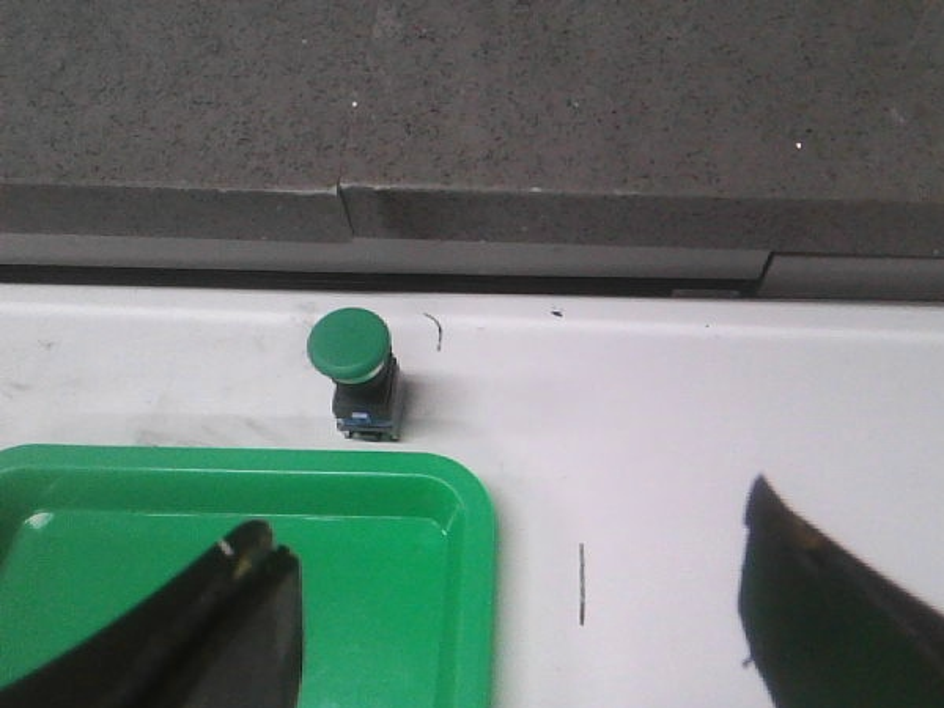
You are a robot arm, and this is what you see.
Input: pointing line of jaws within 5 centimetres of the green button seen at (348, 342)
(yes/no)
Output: No
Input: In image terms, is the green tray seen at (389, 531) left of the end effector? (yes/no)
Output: Yes
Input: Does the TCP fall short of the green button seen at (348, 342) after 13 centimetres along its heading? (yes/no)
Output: Yes
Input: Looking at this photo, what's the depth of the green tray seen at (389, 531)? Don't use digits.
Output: Thirty-eight centimetres
